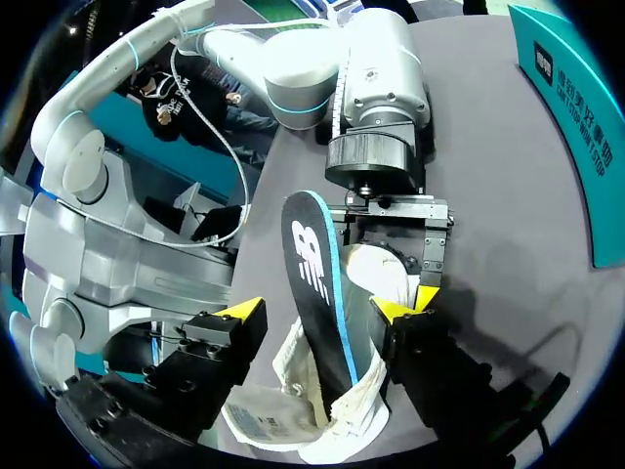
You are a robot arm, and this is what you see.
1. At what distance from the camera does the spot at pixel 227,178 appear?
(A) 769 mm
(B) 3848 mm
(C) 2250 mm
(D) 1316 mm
(C)
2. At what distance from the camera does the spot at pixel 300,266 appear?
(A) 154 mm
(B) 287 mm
(A)
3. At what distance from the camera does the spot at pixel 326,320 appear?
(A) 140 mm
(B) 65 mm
(A)
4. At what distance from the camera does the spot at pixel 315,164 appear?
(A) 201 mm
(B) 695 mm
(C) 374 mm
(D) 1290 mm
(C)
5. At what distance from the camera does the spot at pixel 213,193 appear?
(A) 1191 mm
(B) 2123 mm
(B)
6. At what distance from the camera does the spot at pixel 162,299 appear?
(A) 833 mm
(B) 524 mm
(B)
